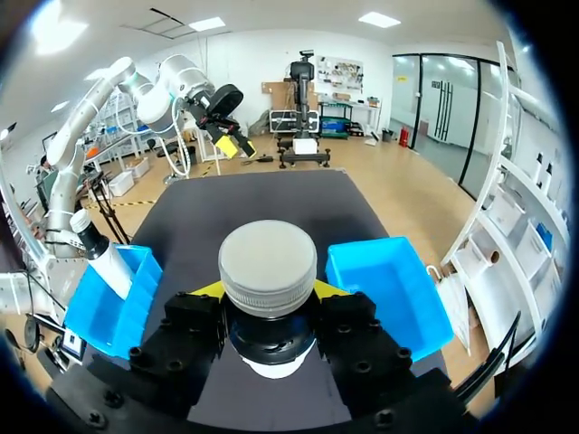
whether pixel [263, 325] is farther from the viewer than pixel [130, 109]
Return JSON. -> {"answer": false}
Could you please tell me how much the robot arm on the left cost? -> I'm sorry, but the photo doesn't show what the robot arm cost, so I can't tell.
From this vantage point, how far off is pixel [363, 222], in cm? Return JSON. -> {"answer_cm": 46.5}
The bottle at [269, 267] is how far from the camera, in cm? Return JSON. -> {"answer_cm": 6.4}
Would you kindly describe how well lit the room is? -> The room is brightly lit, with several white lights glowing on the ceiling.
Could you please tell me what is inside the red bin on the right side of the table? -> Actually, the bin on the right side of the table is blue rather than red, and it looks empty.
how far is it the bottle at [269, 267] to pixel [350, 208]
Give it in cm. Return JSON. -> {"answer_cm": 49.6}
